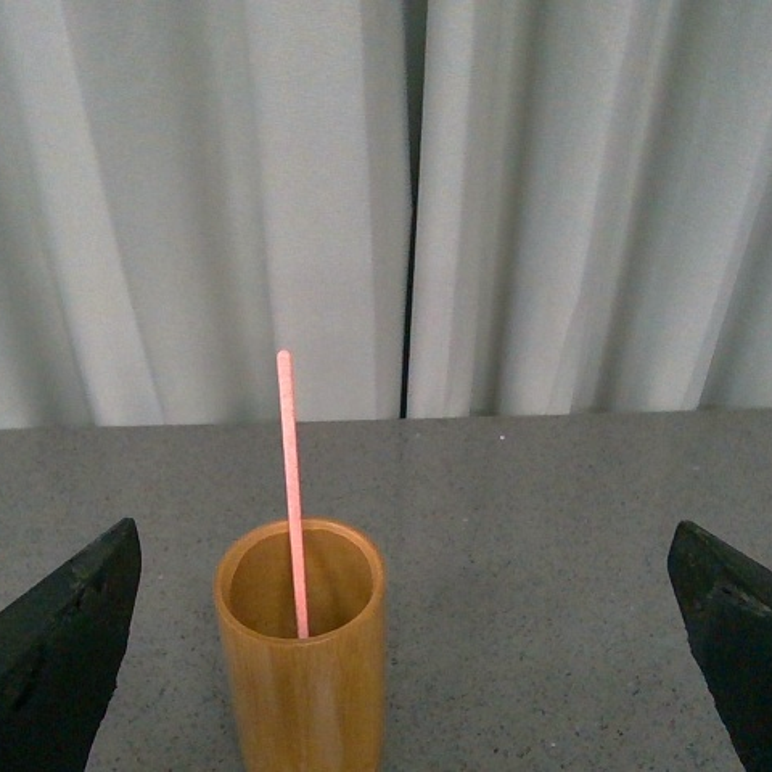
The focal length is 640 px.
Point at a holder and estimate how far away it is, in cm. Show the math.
Location: (303, 708)
Endpoints: (222, 644), (383, 644)
Size in pixels = 383 - 222 = 161 px
Real size ≈ 7.3 cm
Distance = focal length * real size / size in pixels = 640 * 7.3 / 161 = 29.0 cm
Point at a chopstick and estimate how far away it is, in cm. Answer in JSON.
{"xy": [293, 484], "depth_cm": 32.9}
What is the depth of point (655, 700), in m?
0.38
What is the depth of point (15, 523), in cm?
53.3
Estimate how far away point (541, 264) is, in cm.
59.7
